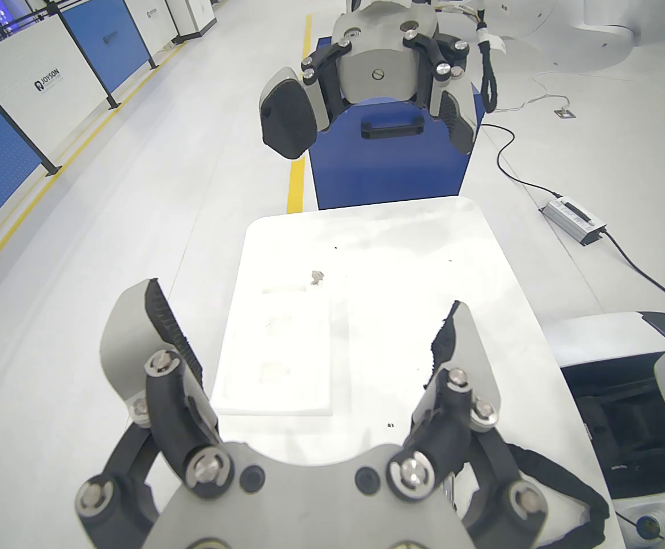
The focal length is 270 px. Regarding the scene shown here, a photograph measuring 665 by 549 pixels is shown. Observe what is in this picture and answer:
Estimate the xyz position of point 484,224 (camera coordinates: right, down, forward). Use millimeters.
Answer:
(358, -118, 664)

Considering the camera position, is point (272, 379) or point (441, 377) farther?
point (272, 379)

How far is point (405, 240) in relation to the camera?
656 millimetres

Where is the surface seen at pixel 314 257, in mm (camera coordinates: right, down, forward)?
(-44, -39, 650)

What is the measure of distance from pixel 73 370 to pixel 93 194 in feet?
5.413

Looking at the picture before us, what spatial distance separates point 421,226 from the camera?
0.681 metres

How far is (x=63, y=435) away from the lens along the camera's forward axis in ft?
3.203

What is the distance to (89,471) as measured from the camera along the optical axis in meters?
0.893

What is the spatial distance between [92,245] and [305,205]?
149.4cm

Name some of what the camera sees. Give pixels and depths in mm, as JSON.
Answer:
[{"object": "white tray", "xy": [281, 381], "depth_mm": 443}, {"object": "blue cabinet", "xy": [389, 165], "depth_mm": 725}, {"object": "small key", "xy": [317, 276], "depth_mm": 569}]

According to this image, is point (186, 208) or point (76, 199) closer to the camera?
point (186, 208)

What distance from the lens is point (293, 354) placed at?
46.9cm

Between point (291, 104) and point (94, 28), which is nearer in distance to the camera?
point (291, 104)

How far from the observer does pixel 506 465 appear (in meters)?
0.070

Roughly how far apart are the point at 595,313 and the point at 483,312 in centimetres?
103.0

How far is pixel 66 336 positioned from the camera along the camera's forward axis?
1281 millimetres

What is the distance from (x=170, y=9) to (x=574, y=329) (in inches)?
276.01

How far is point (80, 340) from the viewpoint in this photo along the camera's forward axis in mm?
1258
